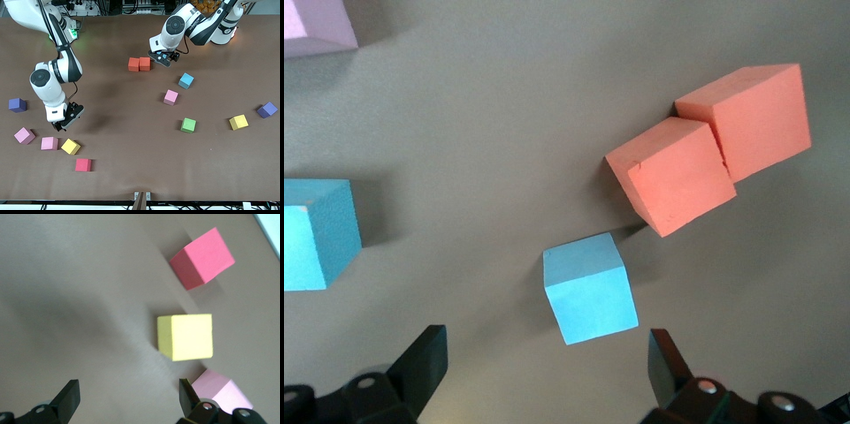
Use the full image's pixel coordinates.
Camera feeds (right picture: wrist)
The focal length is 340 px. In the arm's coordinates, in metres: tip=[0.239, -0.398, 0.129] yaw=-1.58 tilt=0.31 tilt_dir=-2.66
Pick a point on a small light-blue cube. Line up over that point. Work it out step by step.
Small light-blue cube: at (589, 287)
Where the gripper would land: (532, 232)
Error right in the image ~ 0.037 m
Error up in the image ~ -0.023 m
Image right, in the arm's axes = (cos(yaw), sin(yaw)) = (cos(-1.58), sin(-1.58)) = (-0.009, -1.000)
Image up, in the arm's axes = (-sin(yaw), cos(yaw)) = (1.000, -0.009)
Move = error right * image right + error up * image up = 0.037 * (-0.009, -1.000) + (-0.023) * (1.000, -0.009) = (-0.023, -0.037) m
Goal = tip + move = (0.239, -0.398) + (-0.023, -0.037) = (0.216, -0.435) m
Length of the move = sqrt((-0.023)**2 + (-0.037)**2) = 0.044 m
Lined up to begin with (within 0.02 m)? 0.044 >= 0.02, so no
